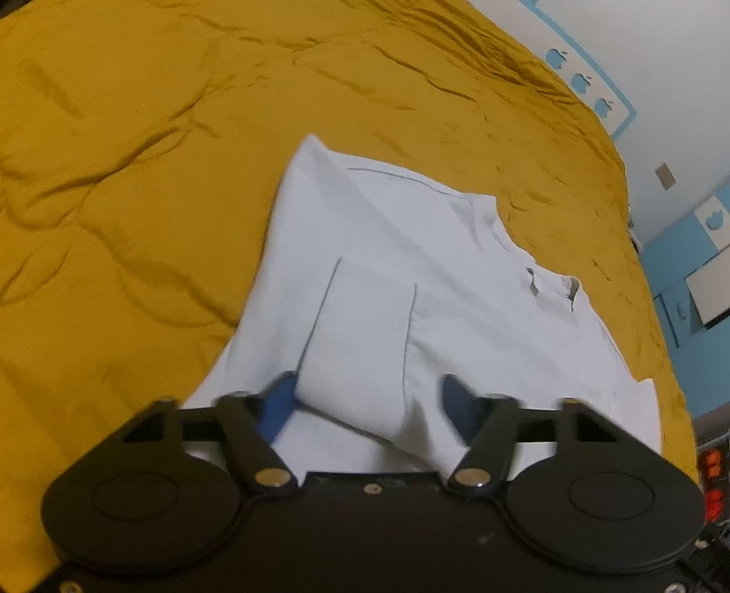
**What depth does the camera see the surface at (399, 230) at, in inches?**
9.0 in.

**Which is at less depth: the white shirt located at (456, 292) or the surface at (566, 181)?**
The white shirt located at (456, 292).

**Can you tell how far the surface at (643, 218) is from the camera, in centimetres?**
151.3 cm.

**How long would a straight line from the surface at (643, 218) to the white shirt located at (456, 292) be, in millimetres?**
2059 mm.

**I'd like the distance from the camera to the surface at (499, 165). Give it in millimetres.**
446 mm.

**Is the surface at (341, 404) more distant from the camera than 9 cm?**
Yes.

